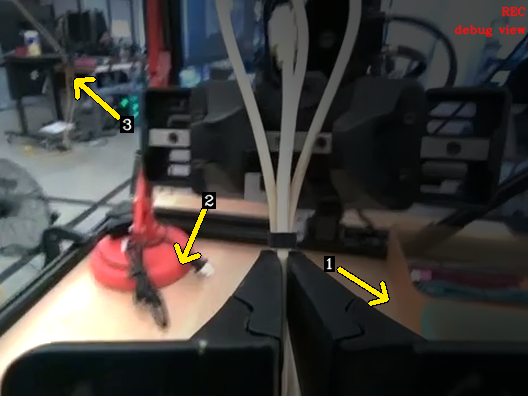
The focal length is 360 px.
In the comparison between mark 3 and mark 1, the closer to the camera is mark 1.
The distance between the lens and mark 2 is 49.9 centimeters.
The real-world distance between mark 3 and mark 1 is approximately 481.7 centimeters.
